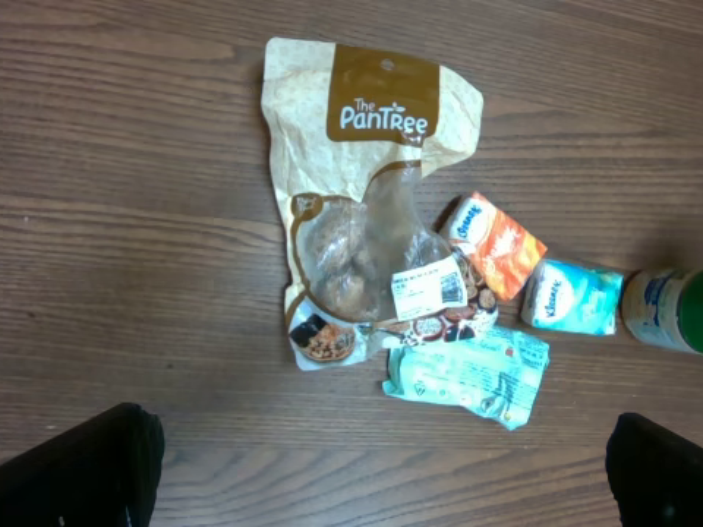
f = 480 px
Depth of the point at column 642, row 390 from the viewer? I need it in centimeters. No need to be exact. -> 40 cm
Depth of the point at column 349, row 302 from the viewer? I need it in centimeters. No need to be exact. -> 32 cm
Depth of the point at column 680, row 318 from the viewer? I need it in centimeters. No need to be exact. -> 33 cm
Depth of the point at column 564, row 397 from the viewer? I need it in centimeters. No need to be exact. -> 38 cm
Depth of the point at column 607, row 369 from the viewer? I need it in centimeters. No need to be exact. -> 39 cm
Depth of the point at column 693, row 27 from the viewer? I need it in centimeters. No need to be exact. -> 42 cm
